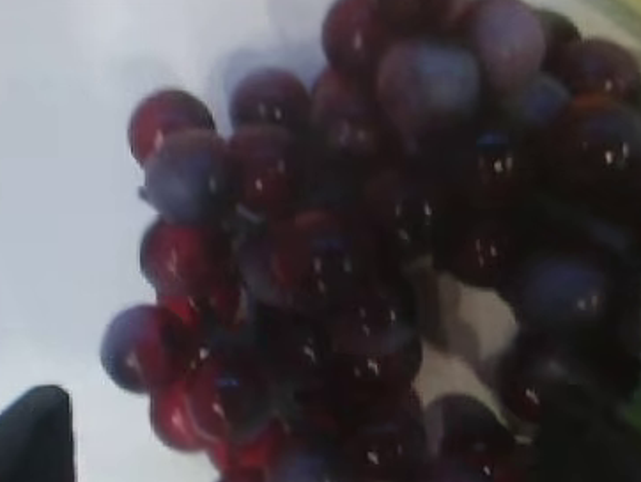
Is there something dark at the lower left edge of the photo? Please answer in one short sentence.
Yes, there is a dark shape at the lower left edge.
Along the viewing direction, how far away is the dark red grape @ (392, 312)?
About 16.3 centimetres from the camera.
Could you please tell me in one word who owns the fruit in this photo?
Unknown
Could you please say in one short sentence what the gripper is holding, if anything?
The gripper does not appear to be holding anything.
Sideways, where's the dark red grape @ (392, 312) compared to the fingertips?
Close to 1.7 centimetres to the right.
